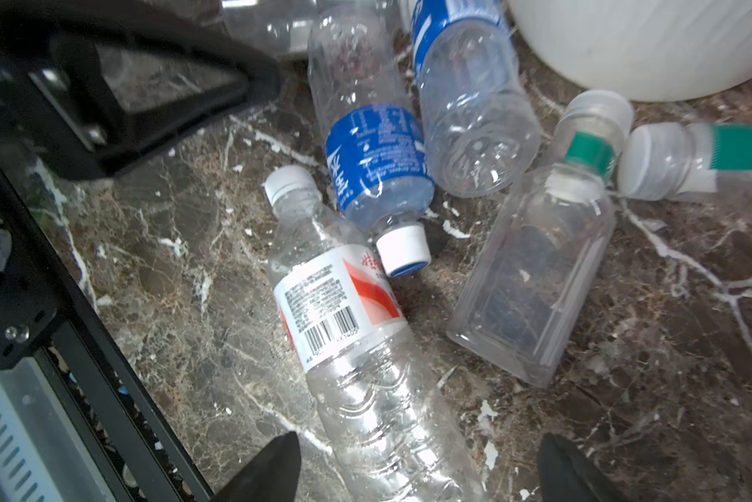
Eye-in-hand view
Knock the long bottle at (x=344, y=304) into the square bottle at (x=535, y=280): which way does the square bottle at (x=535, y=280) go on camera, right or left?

right

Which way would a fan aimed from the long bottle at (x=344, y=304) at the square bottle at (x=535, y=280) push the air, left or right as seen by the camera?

right

